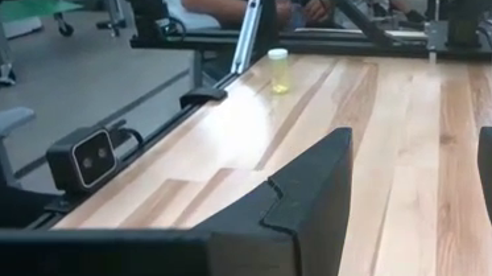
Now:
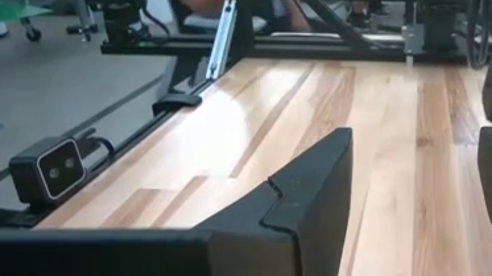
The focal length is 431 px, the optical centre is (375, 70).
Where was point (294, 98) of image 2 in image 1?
[318, 93]
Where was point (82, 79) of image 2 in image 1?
[111, 73]
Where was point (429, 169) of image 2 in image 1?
[452, 166]
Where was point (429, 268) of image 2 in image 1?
[453, 265]
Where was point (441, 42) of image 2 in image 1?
[464, 39]
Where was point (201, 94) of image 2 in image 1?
[226, 88]
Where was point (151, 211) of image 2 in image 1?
[179, 201]
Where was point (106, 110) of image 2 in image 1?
[135, 102]
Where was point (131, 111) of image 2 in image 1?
[159, 103]
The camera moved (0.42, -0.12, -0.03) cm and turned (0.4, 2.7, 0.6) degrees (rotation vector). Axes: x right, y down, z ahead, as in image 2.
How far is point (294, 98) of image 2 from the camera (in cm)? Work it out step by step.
Match in image 1: (318, 93)
Lens distortion: small
Without the rotation = (318, 93) rotated by (-0.4, -2.7, -0.6) degrees = (297, 97)
Shift in x = 297 - 294 = 3 px, too small to triangulate
Depth by eye ≈ 62.6 cm
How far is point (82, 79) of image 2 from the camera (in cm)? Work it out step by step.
Match in image 1: (111, 73)
Lens distortion: small
Without the rotation = (111, 73) rotated by (-0.4, -2.7, -0.6) degrees = (82, 79)
Shift in x = 82 - 82 = 0 px, too small to triangulate
Depth by eye ≈ 306.0 cm
